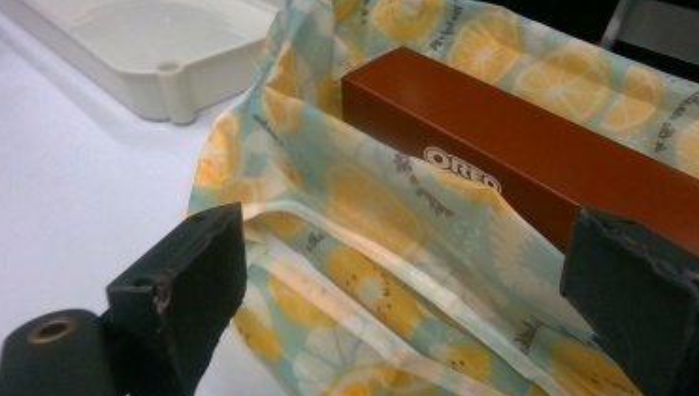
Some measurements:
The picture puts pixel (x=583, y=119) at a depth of 20 centimetres.
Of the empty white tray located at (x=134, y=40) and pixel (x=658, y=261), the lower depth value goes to pixel (x=658, y=261).
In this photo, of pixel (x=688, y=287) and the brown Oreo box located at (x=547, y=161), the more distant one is the brown Oreo box located at (x=547, y=161).
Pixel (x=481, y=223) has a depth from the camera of 12 centimetres.
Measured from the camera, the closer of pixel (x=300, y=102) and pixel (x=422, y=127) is pixel (x=300, y=102).
